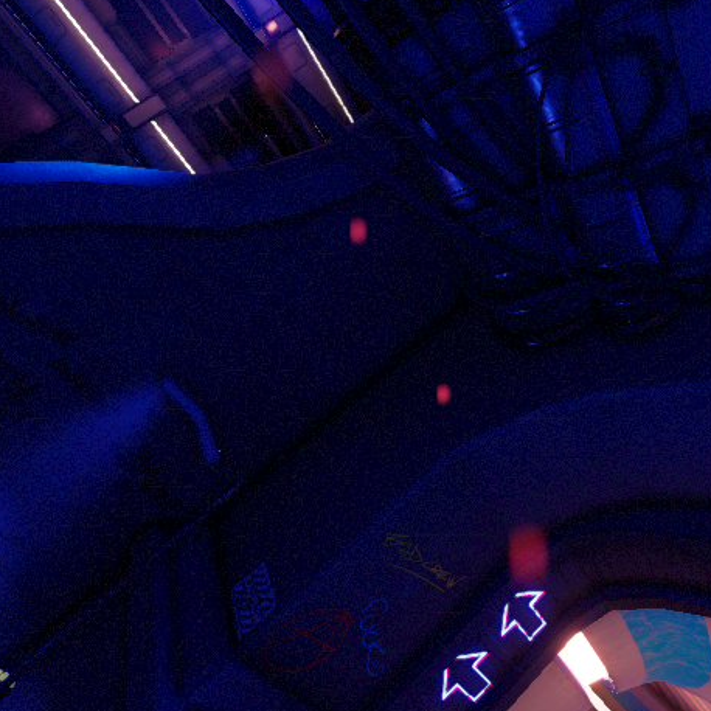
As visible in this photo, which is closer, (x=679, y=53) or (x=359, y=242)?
(x=679, y=53)

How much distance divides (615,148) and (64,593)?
10.5 metres

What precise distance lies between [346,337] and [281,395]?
1553 mm

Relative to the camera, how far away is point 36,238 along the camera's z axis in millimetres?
7165

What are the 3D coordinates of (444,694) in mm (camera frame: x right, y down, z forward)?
(1539, 5622, 8538)

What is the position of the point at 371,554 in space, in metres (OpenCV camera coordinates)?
(0.27, 2.76, 7.12)

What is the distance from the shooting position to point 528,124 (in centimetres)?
557

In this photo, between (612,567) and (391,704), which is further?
(612,567)

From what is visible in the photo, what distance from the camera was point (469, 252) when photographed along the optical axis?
23.3ft

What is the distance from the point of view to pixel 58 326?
760 centimetres

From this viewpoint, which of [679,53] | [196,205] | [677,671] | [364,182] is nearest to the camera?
[679,53]

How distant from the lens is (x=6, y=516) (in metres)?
8.19

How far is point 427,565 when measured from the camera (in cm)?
759

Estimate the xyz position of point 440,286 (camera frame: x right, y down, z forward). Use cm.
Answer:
(171, -138, 963)

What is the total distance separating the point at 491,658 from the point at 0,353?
358 inches

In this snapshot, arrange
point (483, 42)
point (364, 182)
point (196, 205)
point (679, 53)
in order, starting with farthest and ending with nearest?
1. point (364, 182)
2. point (196, 205)
3. point (483, 42)
4. point (679, 53)

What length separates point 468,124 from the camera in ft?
18.9

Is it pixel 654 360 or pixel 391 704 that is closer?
pixel 654 360

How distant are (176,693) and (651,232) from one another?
27.0ft

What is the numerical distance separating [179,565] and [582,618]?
705 cm

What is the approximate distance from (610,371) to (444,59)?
174 inches

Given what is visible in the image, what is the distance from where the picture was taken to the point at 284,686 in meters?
7.29

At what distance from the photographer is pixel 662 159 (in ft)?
15.7
